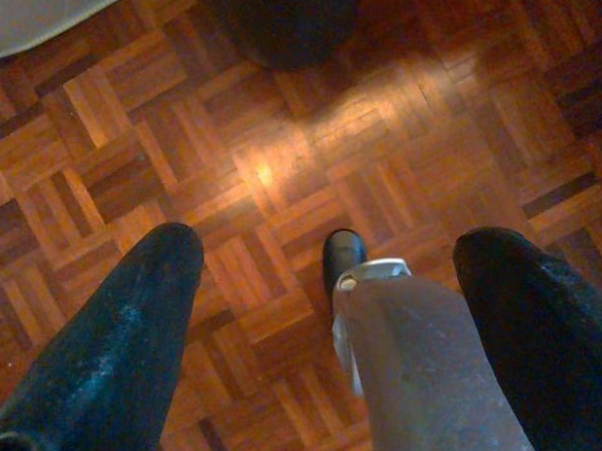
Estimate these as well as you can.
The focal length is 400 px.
The nearer to the camera, of the surface at column 88, row 231 and the surface at column 482, row 296, is the surface at column 482, row 296.
The z-distance from the camera to the surface at column 99, row 173 is 25.8 inches.
The surface at column 70, row 210 sits 25.9 inches from the camera.
